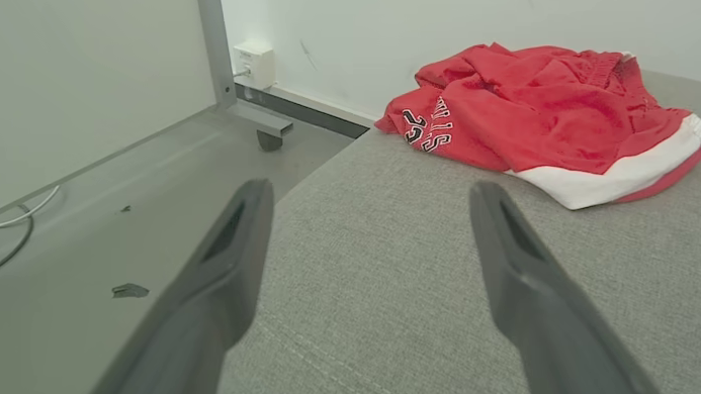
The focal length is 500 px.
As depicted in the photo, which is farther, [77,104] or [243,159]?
[243,159]

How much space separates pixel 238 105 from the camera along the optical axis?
106.4 cm

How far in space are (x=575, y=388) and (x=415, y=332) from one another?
21.4 centimetres

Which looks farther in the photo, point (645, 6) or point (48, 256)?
point (48, 256)

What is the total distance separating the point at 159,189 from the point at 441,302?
80.3cm

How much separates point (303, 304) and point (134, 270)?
0.576 meters

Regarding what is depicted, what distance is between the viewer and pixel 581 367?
0.222ft

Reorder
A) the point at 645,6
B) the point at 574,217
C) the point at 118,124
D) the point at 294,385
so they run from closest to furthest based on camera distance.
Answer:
the point at 294,385, the point at 574,217, the point at 645,6, the point at 118,124

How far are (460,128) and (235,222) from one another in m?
0.311

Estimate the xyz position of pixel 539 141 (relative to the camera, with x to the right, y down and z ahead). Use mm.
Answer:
(142, -42, 362)

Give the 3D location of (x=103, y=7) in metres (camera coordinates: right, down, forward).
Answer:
(-0.402, -0.310, 0.779)

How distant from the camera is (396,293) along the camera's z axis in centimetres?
29.3

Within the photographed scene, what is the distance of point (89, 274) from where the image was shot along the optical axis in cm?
77.7

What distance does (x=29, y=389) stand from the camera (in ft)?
2.017

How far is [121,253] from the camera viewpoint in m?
0.813

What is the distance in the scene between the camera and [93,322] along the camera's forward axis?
69.8 cm

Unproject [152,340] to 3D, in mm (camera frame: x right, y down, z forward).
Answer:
(-28, 20, 69)

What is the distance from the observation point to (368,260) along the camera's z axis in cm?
31.3

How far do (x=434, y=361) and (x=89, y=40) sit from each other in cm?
77.9

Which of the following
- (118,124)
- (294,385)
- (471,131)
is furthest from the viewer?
(118,124)

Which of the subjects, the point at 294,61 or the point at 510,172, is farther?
the point at 294,61

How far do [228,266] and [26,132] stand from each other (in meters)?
0.843

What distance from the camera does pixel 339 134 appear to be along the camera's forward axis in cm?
108.2
